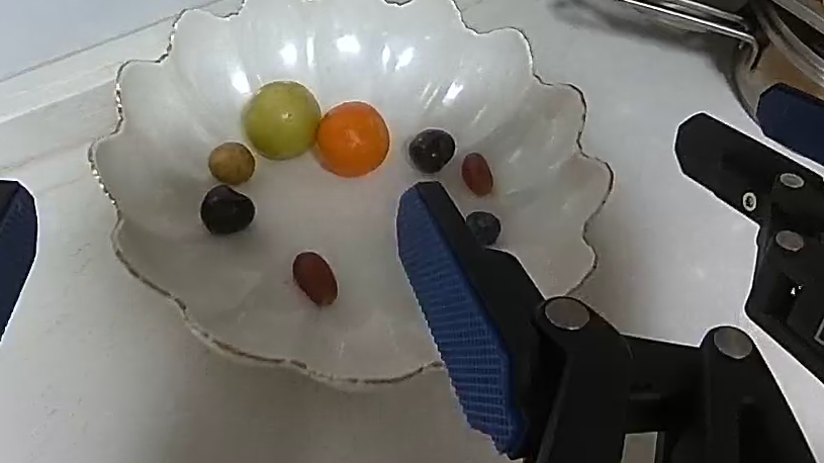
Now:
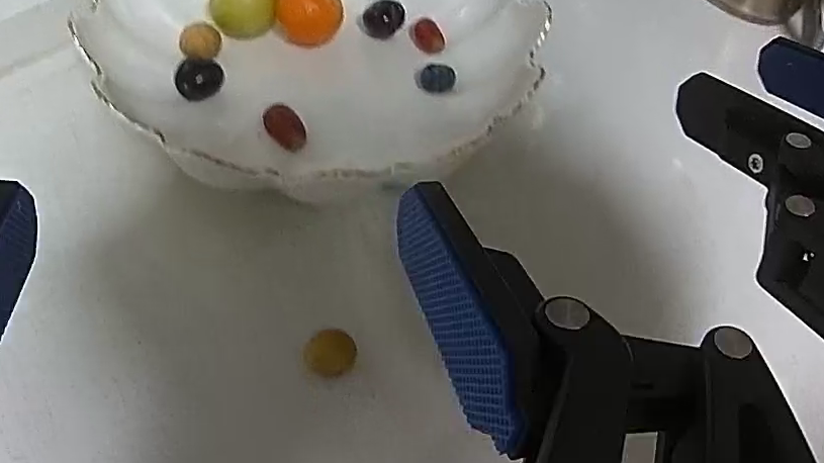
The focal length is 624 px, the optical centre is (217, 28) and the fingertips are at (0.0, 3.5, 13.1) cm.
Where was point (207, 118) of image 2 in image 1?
[233, 262]
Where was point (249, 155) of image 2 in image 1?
[274, 309]
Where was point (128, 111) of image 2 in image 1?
[149, 272]
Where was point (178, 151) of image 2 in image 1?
[200, 330]
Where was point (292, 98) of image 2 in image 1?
[325, 243]
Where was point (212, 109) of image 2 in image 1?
[239, 249]
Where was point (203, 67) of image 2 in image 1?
[233, 200]
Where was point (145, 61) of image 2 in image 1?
[170, 191]
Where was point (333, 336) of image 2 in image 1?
out of view
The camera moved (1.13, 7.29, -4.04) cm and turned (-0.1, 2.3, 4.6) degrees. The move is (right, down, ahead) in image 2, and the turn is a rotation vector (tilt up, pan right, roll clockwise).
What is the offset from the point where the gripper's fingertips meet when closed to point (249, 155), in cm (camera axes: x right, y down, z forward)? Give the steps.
Same point in image 1: (274, 309)
Lens distortion: too large to triangulate
Estimated depth ≈ 34.6 cm
Right of the camera = (x - centre x) × depth / focal length = (249 - 217) × 34.6 / 624 = 1.8 cm
Down from the camera = (y - centre y) × depth / focal length = (155 - 28) × 34.6 / 624 = 7.0 cm
From the fingertips = (right, down, depth) - fingertips = (1.8, 7.0, 34.6) - (0.0, 3.5, 13.1) = (1.8, 3.5, 21.5) cm
Between the fingers? no
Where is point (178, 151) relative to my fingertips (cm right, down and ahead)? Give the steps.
Same point in image 1: (200, 330)
Lens distortion: too large to triangulate
Estimated depth ≈ 27.9 cm
Right of the camera = (x - centre x) × depth / focal length = (178 - 217) × 27.9 / 624 = -1.7 cm
Down from the camera = (y - centre y) × depth / focal length = (151 - 28) × 27.9 / 624 = 5.5 cm
From the fingertips = (right, down, depth) - fingertips = (-1.7, 5.5, 27.9) - (0.0, 3.5, 13.1) = (-1.7, 2.0, 14.8) cm
Between the fingers? no
